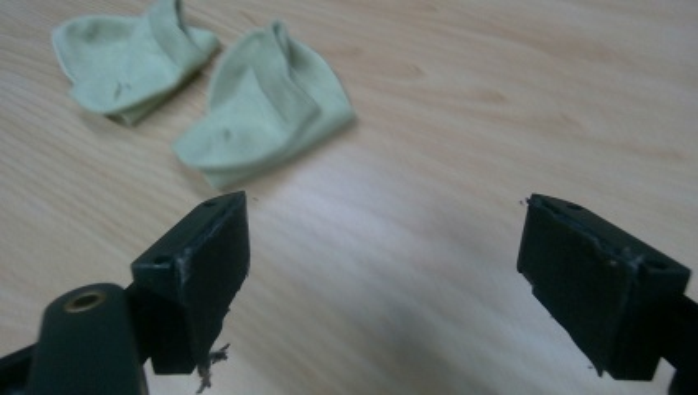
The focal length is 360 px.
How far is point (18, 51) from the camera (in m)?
0.25
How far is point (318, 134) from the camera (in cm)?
18.7
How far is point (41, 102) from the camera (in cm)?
21.8
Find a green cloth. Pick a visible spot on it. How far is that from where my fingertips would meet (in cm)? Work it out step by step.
Where the fingertips would meet: pixel (376, 218), depth ~ 11.2 cm
Green cloth: pixel (280, 106), depth ~ 18.4 cm
Forward = object depth - fingertip depth = 18.4 - 11.2 = 7.2 cm
Right of the fingertips ~ -4.4 cm
Down from the fingertips ~ -5.3 cm
Straight-line distance = sqrt(forward**2 + right**2 + down**2) = sqrt(7.2**2 + (-4.4)**2 + (-5.3)**2) = 10.0 cm
